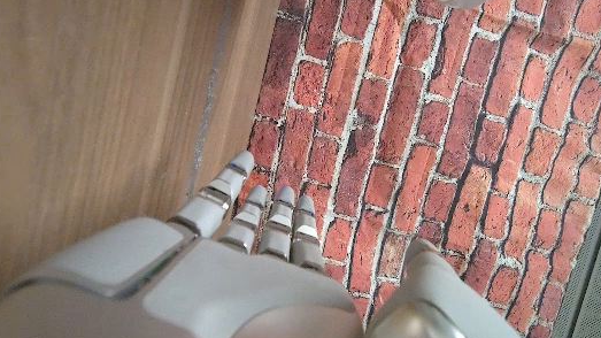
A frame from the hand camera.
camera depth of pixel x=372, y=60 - 56.5 cm
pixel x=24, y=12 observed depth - 9.5 cm
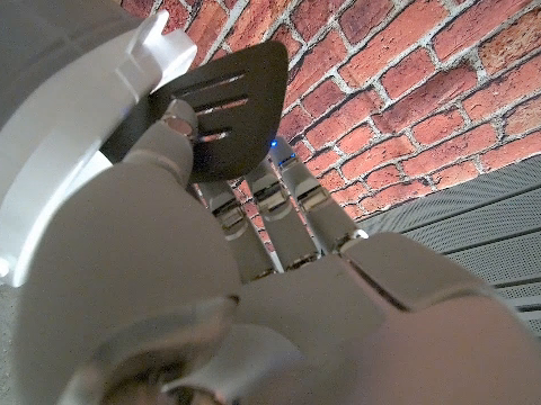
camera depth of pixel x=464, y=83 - 52.9 cm
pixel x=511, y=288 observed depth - 125.9 cm
